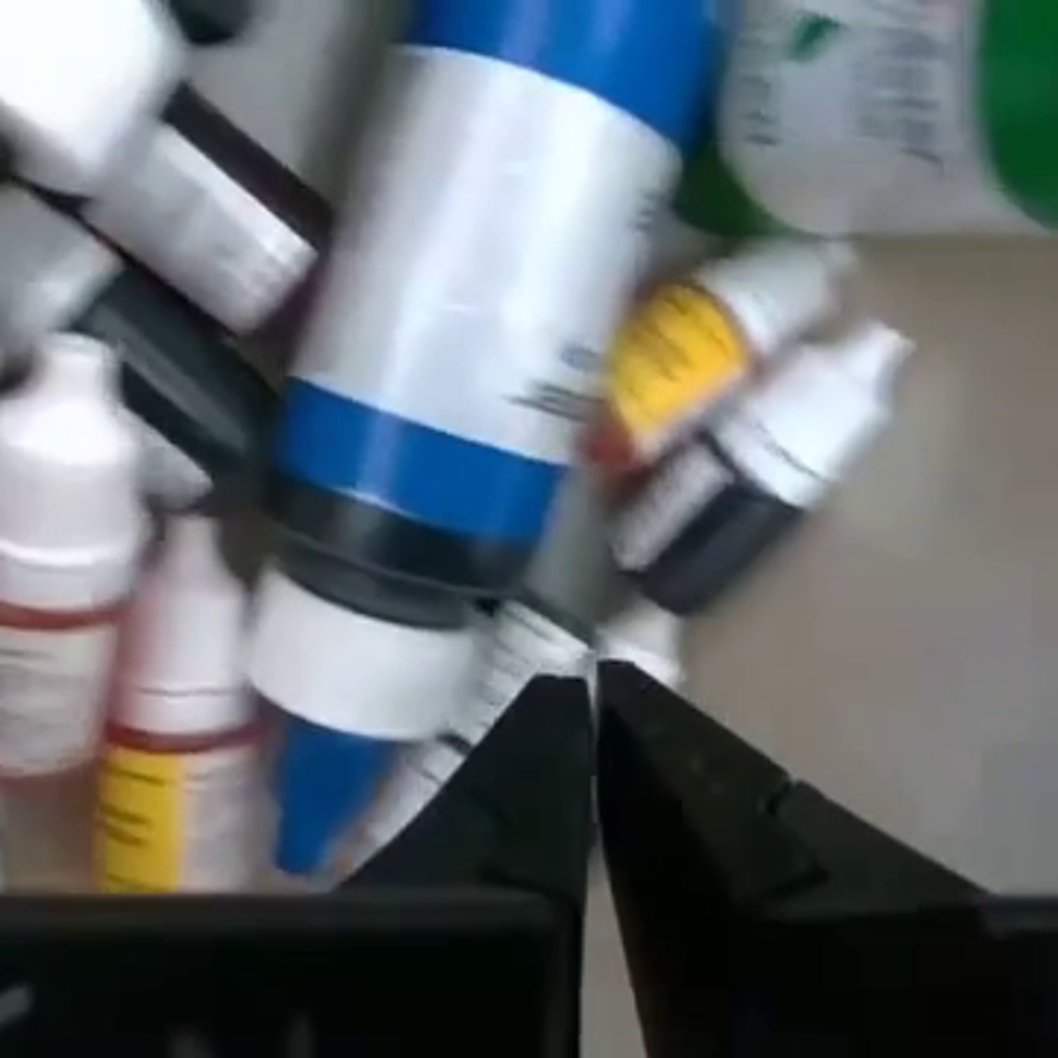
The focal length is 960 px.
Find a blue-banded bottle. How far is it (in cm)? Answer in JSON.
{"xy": [448, 324], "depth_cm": 9.5}
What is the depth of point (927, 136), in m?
0.093
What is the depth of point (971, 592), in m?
0.188
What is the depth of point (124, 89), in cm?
8.4
